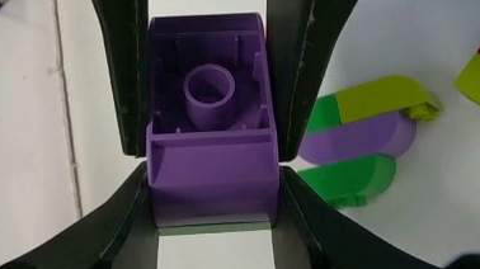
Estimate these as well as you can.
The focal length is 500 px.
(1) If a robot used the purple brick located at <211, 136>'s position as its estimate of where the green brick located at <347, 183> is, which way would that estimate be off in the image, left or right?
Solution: left
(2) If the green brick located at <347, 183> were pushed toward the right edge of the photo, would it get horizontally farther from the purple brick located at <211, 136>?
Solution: yes
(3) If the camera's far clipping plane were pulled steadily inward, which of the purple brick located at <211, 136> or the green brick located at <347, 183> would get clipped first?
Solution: the green brick
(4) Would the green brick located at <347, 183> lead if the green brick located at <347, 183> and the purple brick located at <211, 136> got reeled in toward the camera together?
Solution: no
